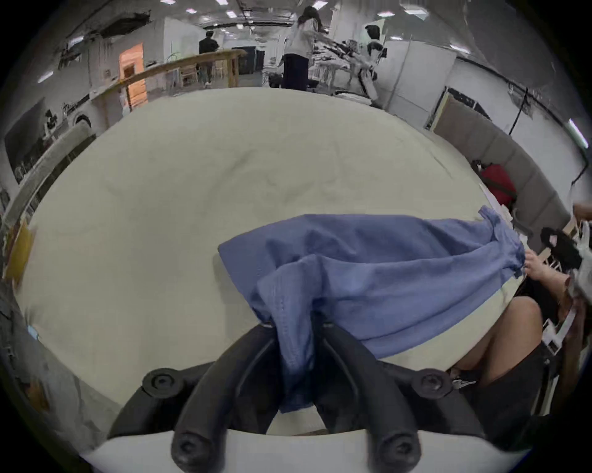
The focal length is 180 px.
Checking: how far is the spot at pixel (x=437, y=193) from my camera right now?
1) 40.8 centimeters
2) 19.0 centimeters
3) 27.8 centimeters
3
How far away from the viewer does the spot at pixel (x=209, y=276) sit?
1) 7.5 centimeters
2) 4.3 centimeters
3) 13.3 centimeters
3
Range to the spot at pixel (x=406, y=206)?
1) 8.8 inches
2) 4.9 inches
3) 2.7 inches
1
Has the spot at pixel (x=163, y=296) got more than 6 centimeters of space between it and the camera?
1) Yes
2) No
1
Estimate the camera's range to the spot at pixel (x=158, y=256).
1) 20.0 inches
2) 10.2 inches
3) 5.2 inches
3
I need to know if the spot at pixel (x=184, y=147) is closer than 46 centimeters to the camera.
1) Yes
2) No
1
